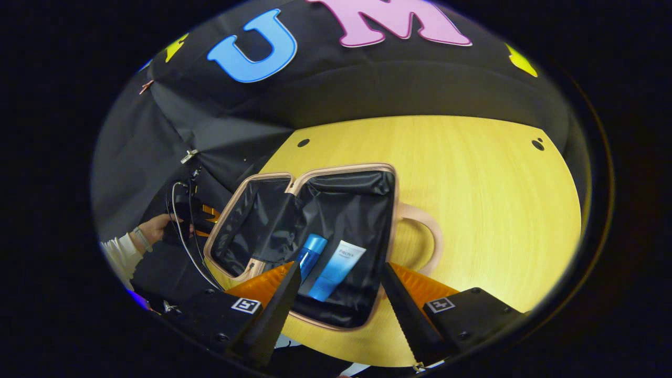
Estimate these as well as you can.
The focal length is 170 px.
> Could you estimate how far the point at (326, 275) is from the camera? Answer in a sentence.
The image puts the point at (326, 275) at a depth of 9.7 inches.
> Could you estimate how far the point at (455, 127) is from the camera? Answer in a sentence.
The image puts the point at (455, 127) at a depth of 15.5 inches.
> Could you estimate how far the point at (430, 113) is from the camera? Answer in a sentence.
The image puts the point at (430, 113) at a depth of 17.1 inches.
